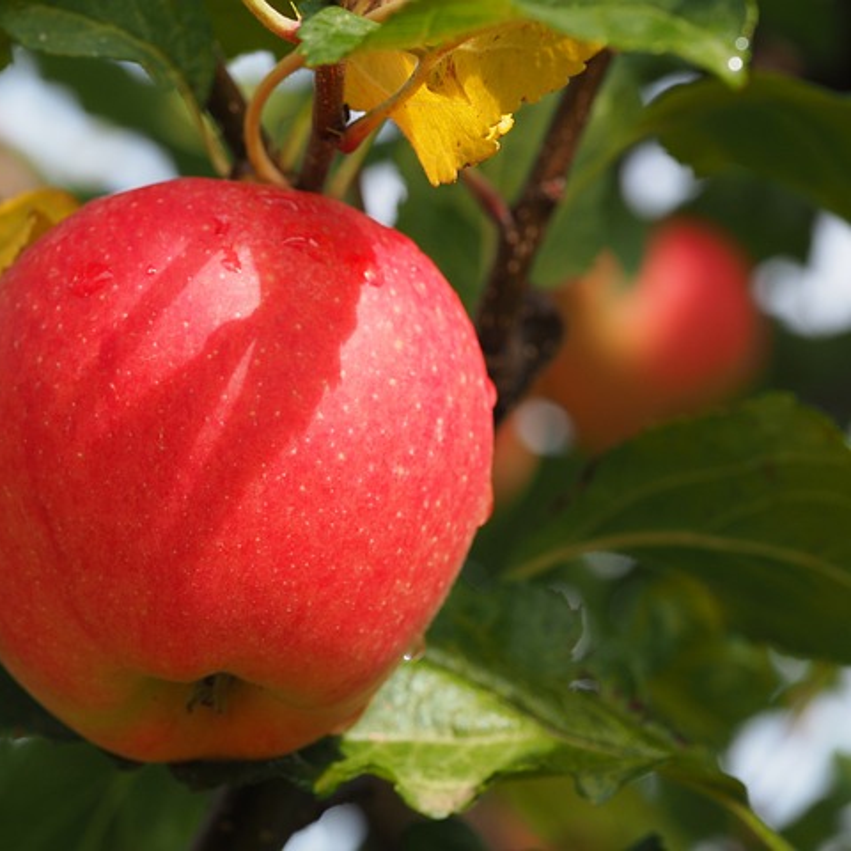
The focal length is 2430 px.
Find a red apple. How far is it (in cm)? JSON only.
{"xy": [213, 467], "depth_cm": 29.5}
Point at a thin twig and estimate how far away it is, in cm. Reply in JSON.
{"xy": [520, 242], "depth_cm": 37.4}
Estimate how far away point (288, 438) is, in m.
0.296
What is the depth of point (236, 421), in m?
0.296
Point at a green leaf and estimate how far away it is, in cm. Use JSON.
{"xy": [497, 710], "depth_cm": 35.1}
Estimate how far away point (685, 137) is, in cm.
42.2
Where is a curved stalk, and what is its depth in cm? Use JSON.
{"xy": [257, 112], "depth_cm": 32.3}
